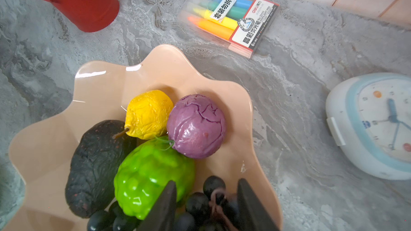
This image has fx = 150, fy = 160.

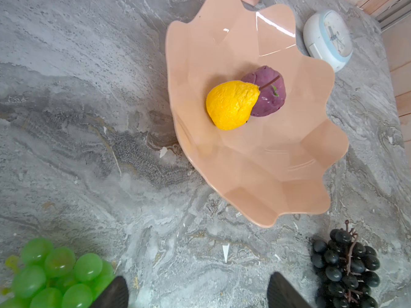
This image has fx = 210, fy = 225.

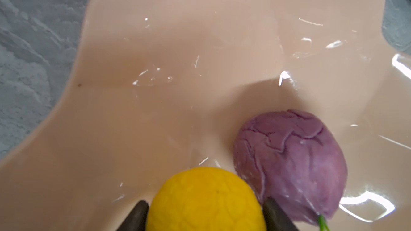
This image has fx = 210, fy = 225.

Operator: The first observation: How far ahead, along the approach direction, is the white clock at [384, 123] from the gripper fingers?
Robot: Counting only the direction the gripper points, the white clock at [384, 123] is ahead of the jaw tips by 0.063 m.
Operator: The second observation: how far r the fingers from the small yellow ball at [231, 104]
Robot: The gap between the jaw tips and the small yellow ball at [231, 104] is about 0.176 m.
